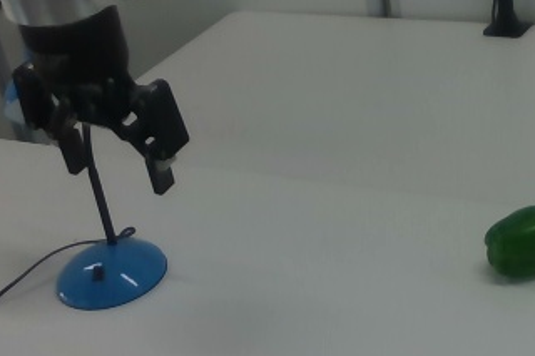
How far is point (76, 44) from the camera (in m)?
0.764
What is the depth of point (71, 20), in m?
0.760
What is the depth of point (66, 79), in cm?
78.0
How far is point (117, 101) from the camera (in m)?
0.807
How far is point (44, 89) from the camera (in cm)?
84.9
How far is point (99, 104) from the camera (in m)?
0.813
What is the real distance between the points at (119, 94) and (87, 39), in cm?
5.4
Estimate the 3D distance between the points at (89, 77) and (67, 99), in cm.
4.8
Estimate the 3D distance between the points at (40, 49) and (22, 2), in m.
0.043
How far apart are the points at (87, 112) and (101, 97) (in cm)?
2.7
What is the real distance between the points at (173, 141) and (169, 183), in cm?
4.6
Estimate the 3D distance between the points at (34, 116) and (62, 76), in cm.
10.3
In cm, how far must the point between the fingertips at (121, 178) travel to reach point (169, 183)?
5.8
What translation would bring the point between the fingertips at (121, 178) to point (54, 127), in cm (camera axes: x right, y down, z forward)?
-5.1, -4.1, -2.4
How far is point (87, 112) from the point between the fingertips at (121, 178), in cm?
7.5
